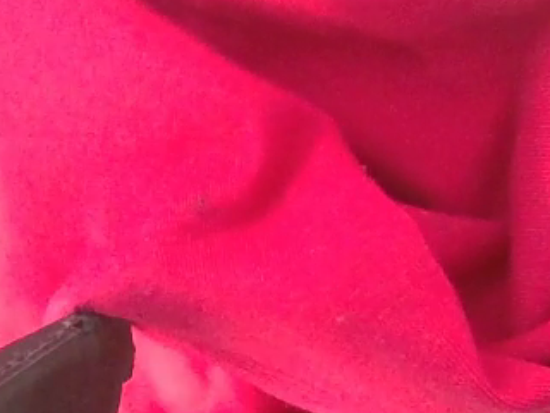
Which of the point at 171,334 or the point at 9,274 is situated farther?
the point at 9,274

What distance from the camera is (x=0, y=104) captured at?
0.146 m

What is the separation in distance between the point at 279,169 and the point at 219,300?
0.081ft

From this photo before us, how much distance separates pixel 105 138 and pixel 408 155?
5.4 centimetres

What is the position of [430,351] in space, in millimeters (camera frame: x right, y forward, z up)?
(25, 114, -23)

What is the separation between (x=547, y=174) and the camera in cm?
11.5

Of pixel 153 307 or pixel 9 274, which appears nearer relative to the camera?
pixel 153 307

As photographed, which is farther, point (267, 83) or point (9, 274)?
point (9, 274)

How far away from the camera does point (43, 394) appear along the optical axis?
116mm

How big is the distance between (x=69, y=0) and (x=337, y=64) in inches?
1.95

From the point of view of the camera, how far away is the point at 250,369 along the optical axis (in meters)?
0.132

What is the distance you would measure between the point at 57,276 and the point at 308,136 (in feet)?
0.191

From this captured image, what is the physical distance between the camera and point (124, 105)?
0.135m

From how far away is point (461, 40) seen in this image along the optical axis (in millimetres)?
121

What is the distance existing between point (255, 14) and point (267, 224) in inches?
1.45

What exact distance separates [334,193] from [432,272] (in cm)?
2.2

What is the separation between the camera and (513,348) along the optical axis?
0.118 meters

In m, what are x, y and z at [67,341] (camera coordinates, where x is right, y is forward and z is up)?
(-0.033, 0.125, -0.022)

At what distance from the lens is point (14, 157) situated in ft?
0.481

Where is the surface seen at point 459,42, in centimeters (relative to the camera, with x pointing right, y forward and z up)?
(3.1, 12.1, 2.8)

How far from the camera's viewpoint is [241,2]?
13.0cm
